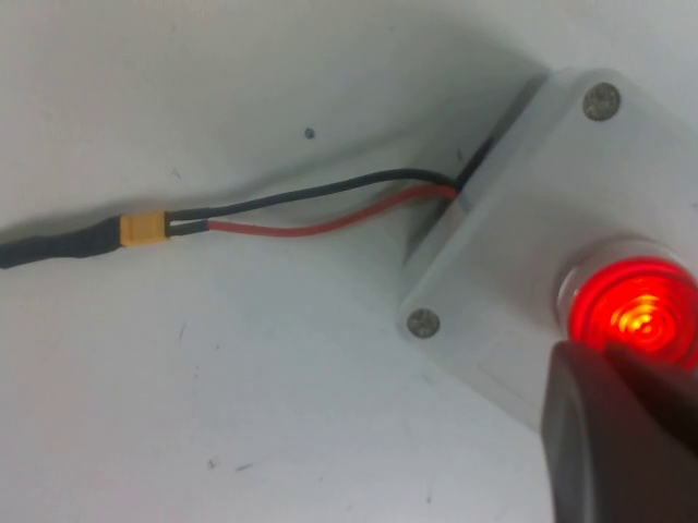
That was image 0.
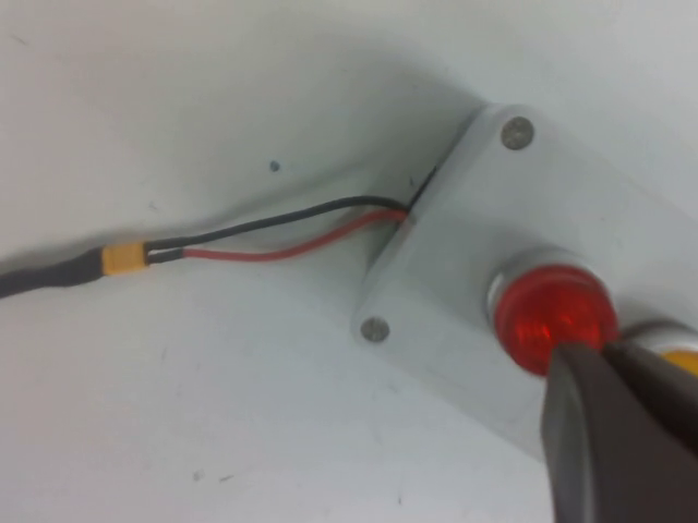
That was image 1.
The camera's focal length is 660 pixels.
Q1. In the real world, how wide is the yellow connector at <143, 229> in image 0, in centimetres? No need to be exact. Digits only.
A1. 1

